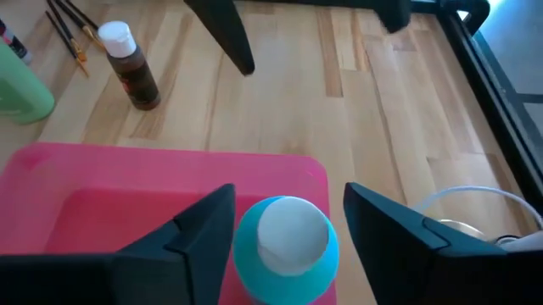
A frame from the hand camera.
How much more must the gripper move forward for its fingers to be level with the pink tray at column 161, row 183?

About 5.7 inches along the axis.

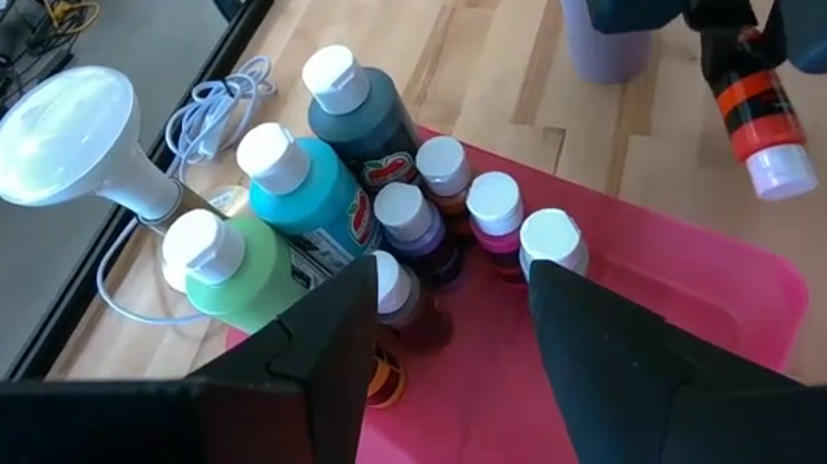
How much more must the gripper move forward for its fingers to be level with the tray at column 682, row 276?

About 6.2 inches along the axis.

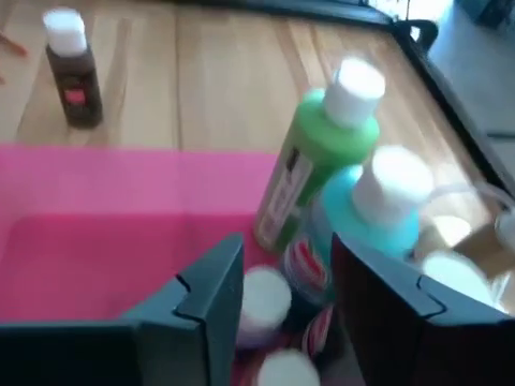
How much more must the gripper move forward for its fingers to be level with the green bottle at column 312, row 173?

About 3.7 inches along the axis.

